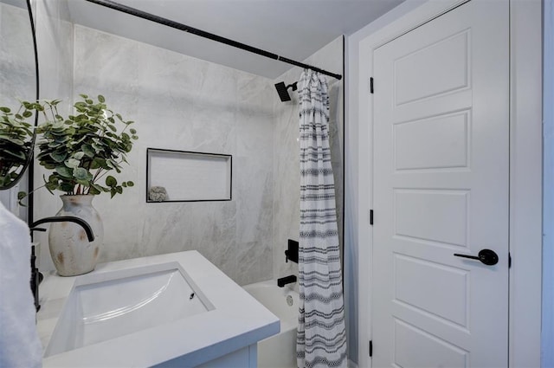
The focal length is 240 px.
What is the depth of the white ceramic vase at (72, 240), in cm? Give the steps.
Edge pixels: (75, 195), (75, 276)
True size ≈ 33.7 cm
Size in the image = 276 - 195 = 81 px
Depth = focal length · true size / size in the image = 240 · 33.7 / 81 = 99.9 cm
